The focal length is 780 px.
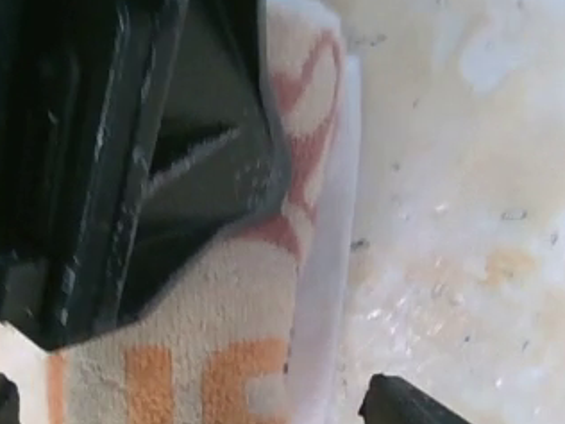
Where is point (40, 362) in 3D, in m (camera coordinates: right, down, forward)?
(-0.070, 0.043, 0.214)

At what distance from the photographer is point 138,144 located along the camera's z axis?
0.332ft

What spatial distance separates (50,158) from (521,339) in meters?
0.16

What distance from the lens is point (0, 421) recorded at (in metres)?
0.13

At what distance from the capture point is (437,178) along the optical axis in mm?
213

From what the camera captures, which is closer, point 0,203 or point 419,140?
point 0,203

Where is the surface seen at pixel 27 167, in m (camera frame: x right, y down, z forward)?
(-0.034, -0.006, 0.101)

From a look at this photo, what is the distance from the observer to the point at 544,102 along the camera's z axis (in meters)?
0.21

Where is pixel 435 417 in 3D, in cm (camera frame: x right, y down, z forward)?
(2.4, 3.2, 12.0)

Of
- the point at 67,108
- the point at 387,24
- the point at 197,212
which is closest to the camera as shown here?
the point at 67,108

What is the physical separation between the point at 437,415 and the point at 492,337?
0.346 feet

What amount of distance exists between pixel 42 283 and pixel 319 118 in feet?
0.32

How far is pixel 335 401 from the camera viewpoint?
0.22 metres

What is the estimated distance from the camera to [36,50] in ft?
0.32

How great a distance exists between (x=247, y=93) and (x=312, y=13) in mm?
55

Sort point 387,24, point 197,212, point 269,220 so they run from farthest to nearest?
1. point 387,24
2. point 269,220
3. point 197,212

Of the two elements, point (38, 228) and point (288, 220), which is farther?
point (288, 220)

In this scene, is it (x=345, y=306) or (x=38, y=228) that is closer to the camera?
(x=38, y=228)

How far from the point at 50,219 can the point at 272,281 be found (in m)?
0.07

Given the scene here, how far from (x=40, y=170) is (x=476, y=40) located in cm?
14.1

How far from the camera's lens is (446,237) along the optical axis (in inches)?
8.47

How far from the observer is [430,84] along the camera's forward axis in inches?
8.26

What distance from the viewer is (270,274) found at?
0.17 m
